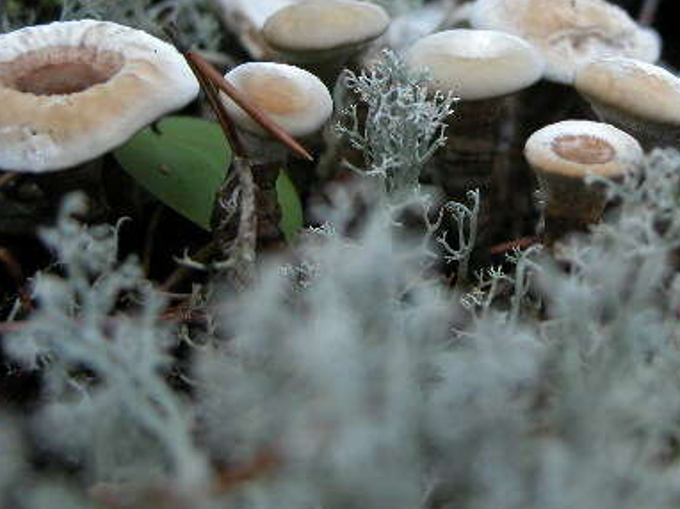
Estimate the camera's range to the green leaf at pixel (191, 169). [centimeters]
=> The green leaf at pixel (191, 169) sits about 20.9 centimeters away.
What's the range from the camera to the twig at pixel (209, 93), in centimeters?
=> It's about 19.5 centimeters away.
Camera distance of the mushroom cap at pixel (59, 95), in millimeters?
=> Maybe 183 millimeters.
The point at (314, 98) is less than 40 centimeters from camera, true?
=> yes
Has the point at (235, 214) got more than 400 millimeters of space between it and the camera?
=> no
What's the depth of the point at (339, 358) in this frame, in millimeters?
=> About 132 millimeters.
